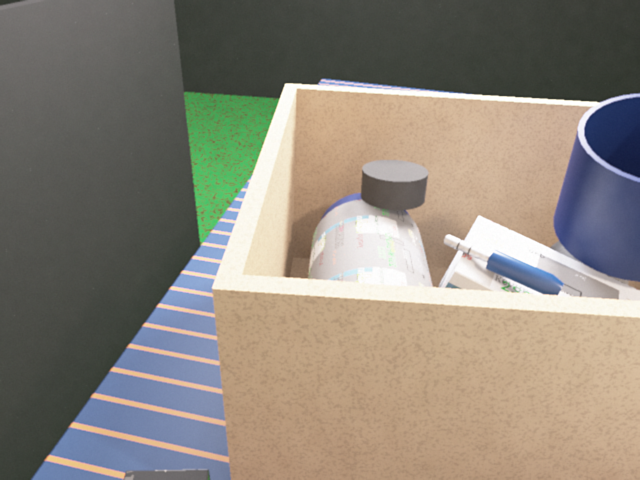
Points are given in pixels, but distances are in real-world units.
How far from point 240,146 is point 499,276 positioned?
2.237m

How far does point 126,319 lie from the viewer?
1.000m

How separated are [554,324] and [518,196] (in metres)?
0.274

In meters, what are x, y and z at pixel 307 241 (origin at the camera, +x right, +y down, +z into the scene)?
(-0.012, 0.001, 0.472)

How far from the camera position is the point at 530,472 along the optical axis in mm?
238

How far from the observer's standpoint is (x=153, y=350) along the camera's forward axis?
380 millimetres

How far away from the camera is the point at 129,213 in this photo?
950 millimetres

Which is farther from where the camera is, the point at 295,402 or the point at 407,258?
the point at 407,258

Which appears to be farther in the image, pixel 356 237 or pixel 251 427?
pixel 356 237

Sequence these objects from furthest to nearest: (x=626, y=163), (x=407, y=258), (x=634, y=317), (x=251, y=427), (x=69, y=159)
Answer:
(x=69, y=159), (x=626, y=163), (x=407, y=258), (x=251, y=427), (x=634, y=317)

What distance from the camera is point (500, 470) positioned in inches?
9.39

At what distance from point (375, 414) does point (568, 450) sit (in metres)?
0.093

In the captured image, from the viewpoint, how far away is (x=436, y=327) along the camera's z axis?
0.618 ft

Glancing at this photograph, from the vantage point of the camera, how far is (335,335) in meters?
0.193

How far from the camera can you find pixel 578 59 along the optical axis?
2794 millimetres

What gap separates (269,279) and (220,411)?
18.7 centimetres

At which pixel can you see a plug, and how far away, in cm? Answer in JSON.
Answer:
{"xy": [511, 268], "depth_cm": 28.3}

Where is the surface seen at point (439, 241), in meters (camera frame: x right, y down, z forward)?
(0.113, 0.001, 0.465)
